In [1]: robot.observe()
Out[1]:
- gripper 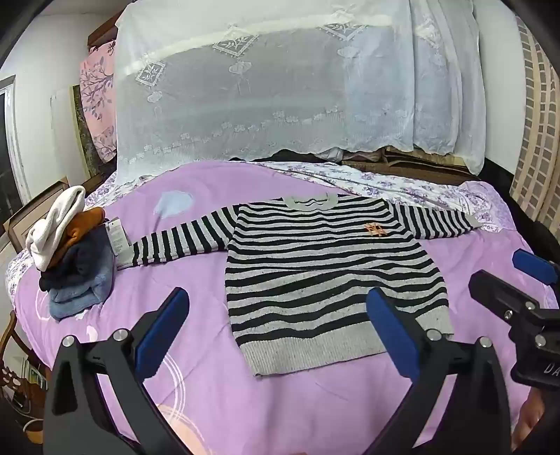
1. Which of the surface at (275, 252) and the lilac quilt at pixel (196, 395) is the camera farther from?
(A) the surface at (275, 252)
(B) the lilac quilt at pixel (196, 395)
(A)
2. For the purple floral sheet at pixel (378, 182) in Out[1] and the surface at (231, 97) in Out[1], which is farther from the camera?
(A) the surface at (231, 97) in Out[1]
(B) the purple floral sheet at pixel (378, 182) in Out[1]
(A)
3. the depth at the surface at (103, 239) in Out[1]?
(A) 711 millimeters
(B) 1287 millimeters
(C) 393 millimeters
(C)
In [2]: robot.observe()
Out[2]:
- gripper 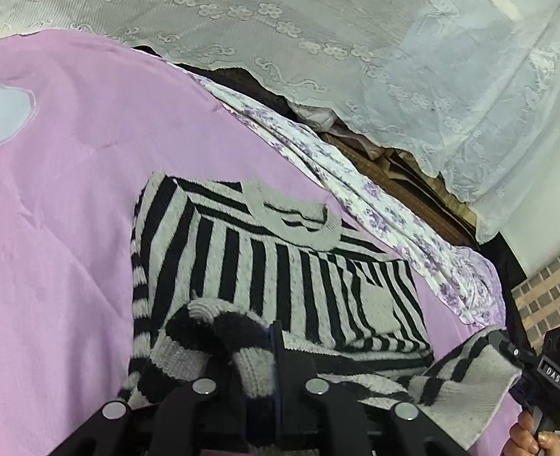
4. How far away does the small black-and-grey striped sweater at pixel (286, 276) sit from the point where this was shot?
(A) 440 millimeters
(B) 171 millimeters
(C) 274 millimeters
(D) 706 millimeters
(C)
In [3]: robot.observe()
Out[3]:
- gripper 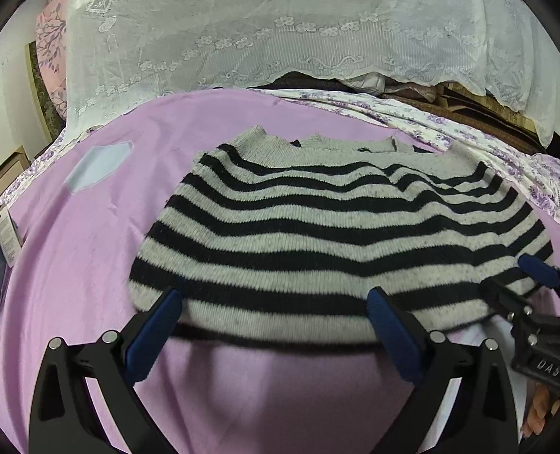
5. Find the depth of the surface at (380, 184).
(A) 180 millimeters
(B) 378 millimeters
(A)
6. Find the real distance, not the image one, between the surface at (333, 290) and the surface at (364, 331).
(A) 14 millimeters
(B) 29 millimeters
(B)
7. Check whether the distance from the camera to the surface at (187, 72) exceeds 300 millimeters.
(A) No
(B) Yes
(B)
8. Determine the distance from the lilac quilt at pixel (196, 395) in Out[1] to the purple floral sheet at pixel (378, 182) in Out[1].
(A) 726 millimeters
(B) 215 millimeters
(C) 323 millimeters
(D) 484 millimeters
(A)
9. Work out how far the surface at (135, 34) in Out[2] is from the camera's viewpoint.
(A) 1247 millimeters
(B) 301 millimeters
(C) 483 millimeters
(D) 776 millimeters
(C)
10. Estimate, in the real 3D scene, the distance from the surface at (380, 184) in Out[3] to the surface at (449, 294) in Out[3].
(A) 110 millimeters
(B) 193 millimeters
(A)
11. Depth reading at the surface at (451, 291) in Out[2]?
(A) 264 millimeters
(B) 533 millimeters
(B)
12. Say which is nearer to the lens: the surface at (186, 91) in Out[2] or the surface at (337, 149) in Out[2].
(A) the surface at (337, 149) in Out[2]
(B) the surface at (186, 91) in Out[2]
(B)
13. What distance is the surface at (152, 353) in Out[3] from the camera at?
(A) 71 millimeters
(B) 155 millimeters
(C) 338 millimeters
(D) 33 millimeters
(A)
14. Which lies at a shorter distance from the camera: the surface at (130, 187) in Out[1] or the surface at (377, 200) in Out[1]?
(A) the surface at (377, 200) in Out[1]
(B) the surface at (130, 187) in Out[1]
(A)
